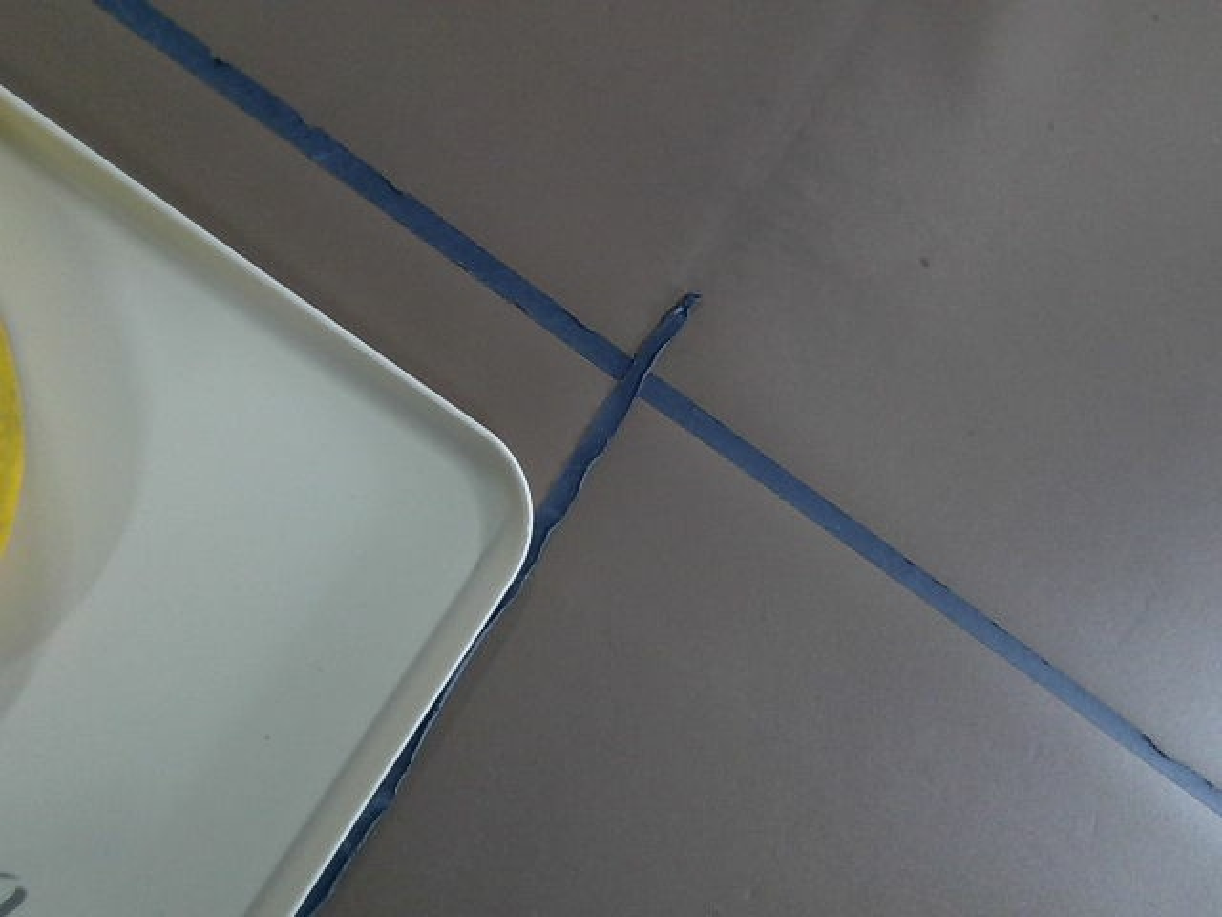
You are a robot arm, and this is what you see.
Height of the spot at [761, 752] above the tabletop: 0 centimetres
